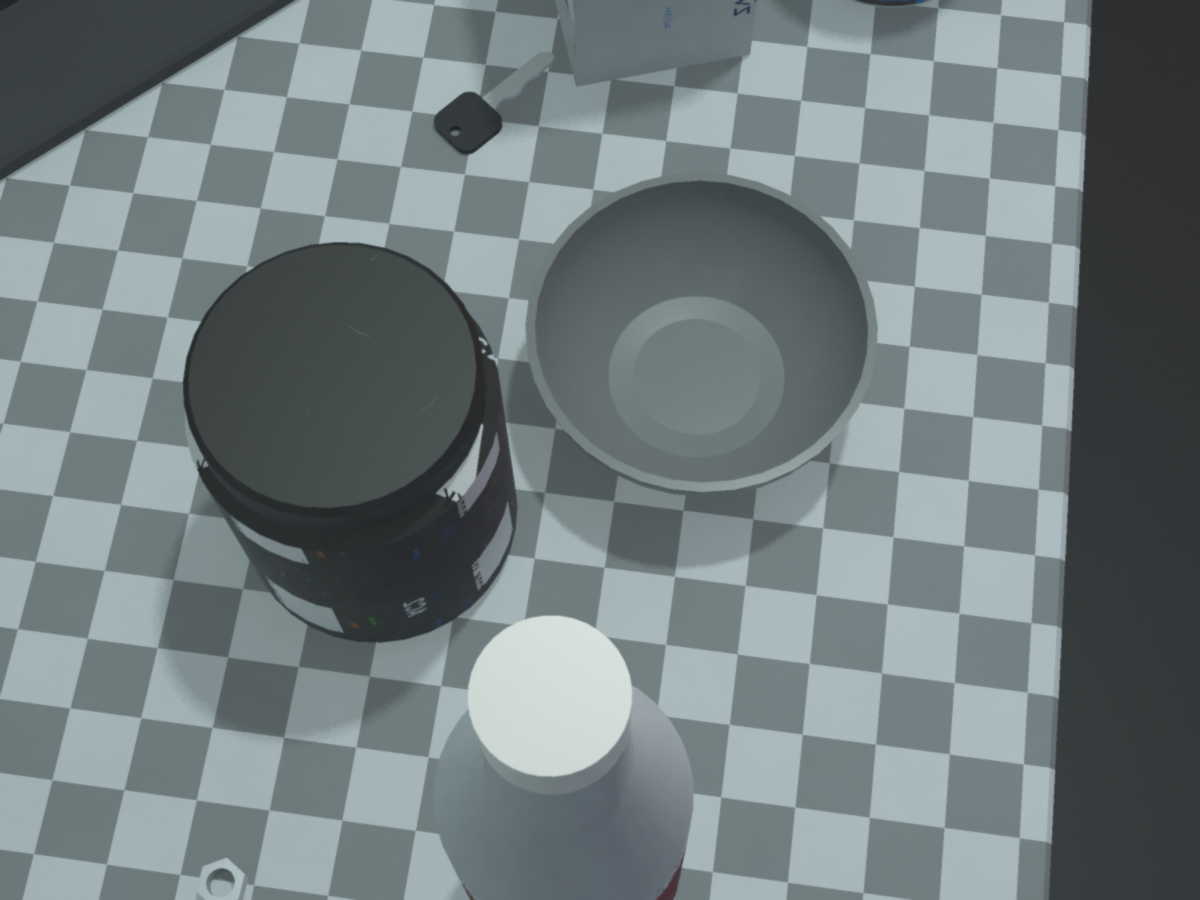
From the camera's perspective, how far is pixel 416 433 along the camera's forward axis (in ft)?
1.57

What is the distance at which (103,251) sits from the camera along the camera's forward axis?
2.063 feet

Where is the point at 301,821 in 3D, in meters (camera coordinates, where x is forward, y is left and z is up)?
(0.557, 0.091, -0.113)

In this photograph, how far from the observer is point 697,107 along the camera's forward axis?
0.65 m

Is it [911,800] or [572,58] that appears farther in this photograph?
[572,58]

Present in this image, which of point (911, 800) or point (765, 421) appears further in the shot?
point (765, 421)

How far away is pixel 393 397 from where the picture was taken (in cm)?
48.2

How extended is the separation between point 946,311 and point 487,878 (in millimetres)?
293

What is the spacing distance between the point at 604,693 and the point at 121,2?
0.42 metres

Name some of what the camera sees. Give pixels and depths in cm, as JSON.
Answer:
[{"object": "key", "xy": [482, 111], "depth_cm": 64.5}, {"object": "jar", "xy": [354, 439], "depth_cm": 47.8}]

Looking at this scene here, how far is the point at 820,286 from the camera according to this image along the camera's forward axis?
595 millimetres

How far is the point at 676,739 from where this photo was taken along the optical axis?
16.56 inches

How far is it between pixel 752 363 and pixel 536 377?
8.2 cm

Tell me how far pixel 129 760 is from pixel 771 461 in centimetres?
22.0

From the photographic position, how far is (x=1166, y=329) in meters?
1.59

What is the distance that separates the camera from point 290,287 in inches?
19.47

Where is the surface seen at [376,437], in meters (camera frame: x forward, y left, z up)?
(0.478, 0.058, 0.003)

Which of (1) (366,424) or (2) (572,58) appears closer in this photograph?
(1) (366,424)
